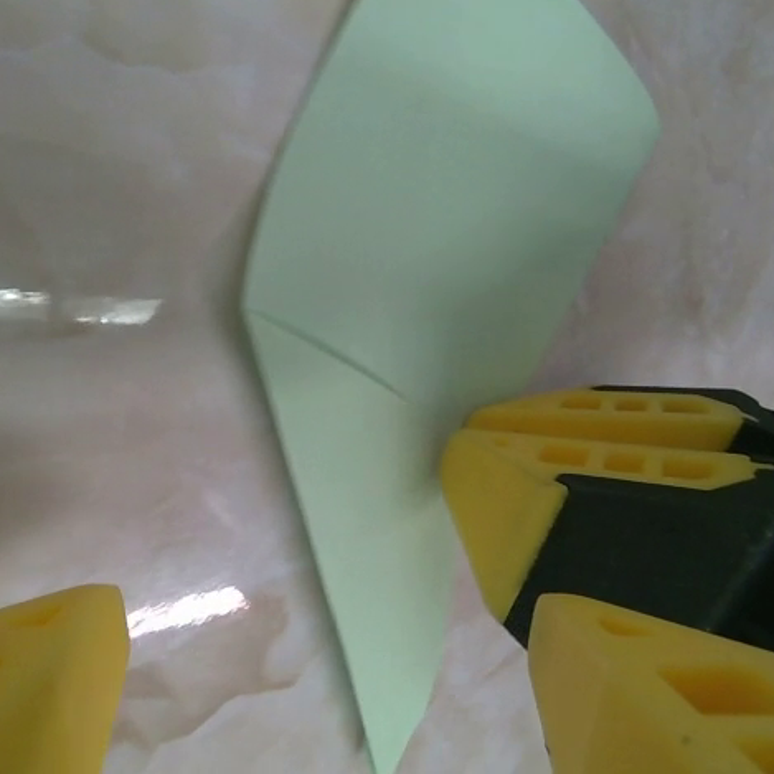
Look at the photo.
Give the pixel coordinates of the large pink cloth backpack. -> Can't see any large pink cloth backpack.
